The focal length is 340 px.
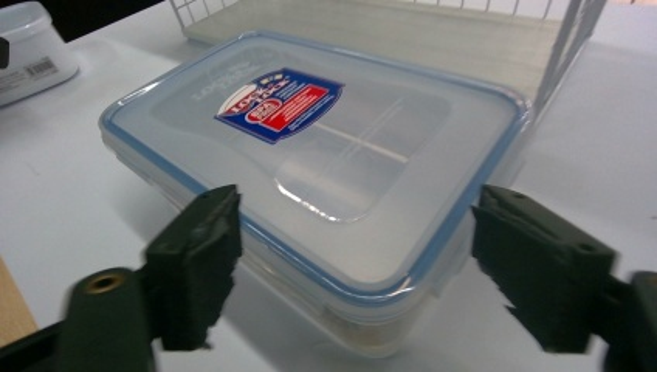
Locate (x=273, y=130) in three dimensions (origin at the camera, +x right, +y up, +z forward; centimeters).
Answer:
(-2.4, 2.5, 15.2)

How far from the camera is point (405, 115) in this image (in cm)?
14.7

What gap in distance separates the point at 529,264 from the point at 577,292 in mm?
10

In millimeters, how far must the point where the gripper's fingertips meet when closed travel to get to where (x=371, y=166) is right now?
24

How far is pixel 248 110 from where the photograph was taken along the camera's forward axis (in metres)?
0.165

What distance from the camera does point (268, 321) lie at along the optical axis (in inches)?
6.61

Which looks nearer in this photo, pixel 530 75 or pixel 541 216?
pixel 541 216

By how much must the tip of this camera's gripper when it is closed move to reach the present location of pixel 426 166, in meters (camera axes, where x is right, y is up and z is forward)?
(0.028, 0.014, 0.015)

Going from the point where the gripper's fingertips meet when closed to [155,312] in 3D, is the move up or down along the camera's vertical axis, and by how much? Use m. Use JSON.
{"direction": "down", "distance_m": 0.018}

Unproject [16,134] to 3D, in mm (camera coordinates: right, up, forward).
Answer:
(-297, 49, 319)

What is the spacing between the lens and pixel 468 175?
0.122 m

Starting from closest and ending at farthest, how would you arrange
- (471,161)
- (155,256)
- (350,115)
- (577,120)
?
(155,256), (471,161), (350,115), (577,120)

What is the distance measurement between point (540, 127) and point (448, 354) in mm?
167

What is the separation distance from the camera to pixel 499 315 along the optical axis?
0.152 m

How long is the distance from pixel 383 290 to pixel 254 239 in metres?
0.046

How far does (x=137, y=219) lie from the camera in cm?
22.6

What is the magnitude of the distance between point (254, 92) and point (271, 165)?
0.189ft

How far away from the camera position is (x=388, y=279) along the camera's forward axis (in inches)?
3.92

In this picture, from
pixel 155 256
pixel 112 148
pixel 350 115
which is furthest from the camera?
pixel 112 148

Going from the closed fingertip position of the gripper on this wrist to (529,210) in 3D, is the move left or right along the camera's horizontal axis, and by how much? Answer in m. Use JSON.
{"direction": "right", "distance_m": 0.037}

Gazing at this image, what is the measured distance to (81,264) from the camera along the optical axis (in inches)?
8.13

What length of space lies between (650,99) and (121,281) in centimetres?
32.0

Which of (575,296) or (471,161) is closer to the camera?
(575,296)

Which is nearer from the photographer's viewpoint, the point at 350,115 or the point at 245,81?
the point at 350,115

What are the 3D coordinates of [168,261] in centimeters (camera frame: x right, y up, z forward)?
(-3.0, -1.4, 6.3)

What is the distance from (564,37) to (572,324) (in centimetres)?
16.8

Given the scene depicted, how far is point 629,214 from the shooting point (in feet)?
0.578
